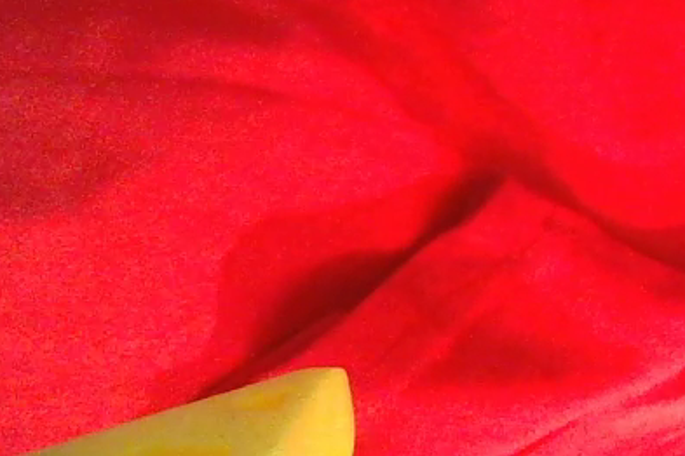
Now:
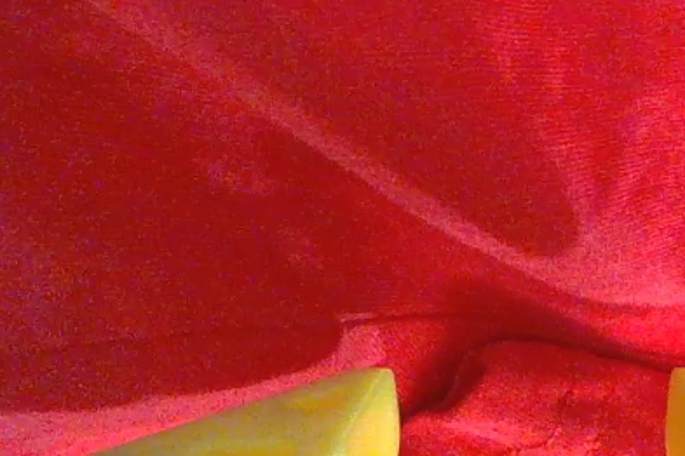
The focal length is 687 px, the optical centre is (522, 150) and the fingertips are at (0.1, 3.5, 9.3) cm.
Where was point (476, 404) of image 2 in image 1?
[489, 225]
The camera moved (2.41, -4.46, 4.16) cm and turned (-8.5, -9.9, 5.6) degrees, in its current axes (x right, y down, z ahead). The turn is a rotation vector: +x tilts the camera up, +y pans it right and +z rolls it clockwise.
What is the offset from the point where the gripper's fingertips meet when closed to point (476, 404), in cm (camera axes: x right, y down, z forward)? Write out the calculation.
Match in image 1: (489, 225)
Lens distortion: small
With the camera's turn undone = (489, 225) rotated by (8.5, 9.9, -5.6) degrees = (611, 120)
Disparity in y = 120 − 404 = -284 px
Pixels from centre = 120 − 150 = -30 px
Depth = (focal length × move down − pixels from centre × move ahead) / disparity = (687 × (-4.46) − (-30) × 4.16) / (-284) = (-3064.02 − (-124.8)) / (-284) = -2939.22 / (-284) = 10.3 cm
Right of the camera = (x − centre x) × depth / focal length = (476 − 522) × 10.3 / 687 = -0.7 cm
Down from the camera = (y − centre y) × depth / focal length = (404 − 150) × 10.3 / 687 = 3.8 cm
From the fingertips = (right, down, depth) − fingertips = (-0.7, 3.8, 10.3) − (0.1, 3.5, 9.3) = (-0.8, 0.3, 1.0) cm
Between the fingers? maybe
